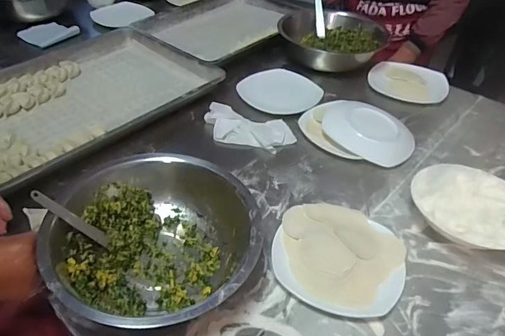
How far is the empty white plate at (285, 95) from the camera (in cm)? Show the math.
Edges: (236, 90), (323, 91)
Real span ≈ 20.3 cm
Span in the image = √((323 − 236)² + (91 − 90)²) = 87 px
Focal length ≈ 400 px
Distance from the camera = focal length × real span / span in the image = 400 × 20.3 / 87 = 93.3 cm
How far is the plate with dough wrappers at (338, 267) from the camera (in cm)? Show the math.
Edges: (271, 258), (406, 258)
Real span ≈ 19.7 cm
Span in the image = 406 − 271 = 135 px
Distance from the camera = focal length × real span / span in the image = 400 × 19.7 / 135 = 58.4 cm
